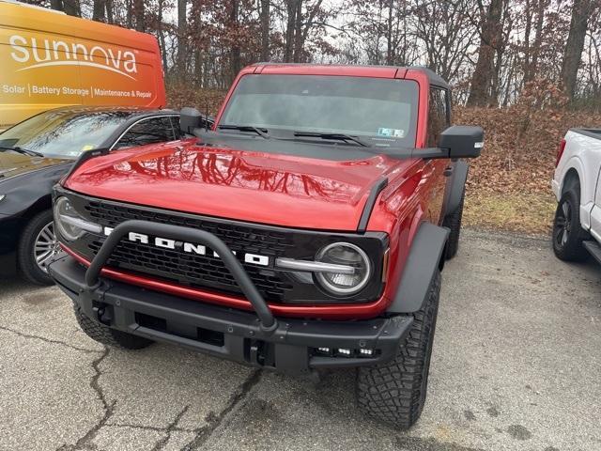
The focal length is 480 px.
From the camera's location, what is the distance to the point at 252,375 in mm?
2951

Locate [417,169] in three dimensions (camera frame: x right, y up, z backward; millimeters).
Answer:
(699, 334, -2898)

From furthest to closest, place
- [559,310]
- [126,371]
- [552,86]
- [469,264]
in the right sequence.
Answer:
[552,86] > [469,264] > [559,310] > [126,371]

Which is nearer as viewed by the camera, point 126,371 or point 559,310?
point 126,371

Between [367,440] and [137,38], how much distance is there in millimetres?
7458

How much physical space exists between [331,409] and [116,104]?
6.51 meters

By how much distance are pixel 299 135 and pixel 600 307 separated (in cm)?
317

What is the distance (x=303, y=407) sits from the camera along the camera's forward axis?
106 inches

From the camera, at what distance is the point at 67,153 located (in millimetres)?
4617

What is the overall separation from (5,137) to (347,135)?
398 centimetres

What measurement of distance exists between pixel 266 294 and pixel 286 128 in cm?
158

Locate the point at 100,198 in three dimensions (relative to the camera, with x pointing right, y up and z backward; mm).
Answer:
(-950, 127, -2297)

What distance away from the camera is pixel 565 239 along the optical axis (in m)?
5.32

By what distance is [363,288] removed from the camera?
196cm

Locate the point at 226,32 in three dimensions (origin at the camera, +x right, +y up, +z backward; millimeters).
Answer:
(-2162, 5659, -14211)

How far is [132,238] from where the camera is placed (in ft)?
7.24

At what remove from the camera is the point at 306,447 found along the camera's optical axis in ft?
7.83

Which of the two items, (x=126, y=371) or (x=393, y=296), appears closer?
(x=393, y=296)

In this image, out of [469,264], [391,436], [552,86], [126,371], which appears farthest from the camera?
[552,86]

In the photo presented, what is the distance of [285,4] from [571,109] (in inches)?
372

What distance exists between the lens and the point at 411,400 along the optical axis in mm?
2336

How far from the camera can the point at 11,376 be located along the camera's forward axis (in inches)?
113

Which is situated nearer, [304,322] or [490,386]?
[304,322]
